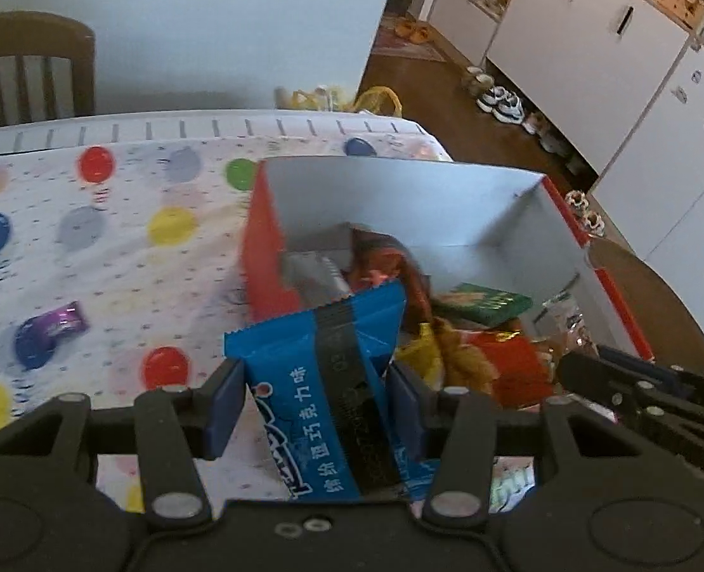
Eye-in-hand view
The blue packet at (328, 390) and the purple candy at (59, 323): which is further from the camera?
Farther: the purple candy
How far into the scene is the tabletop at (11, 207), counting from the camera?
It's about 35.2 centimeters away.
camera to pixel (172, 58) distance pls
Roughly 101.1 centimeters.
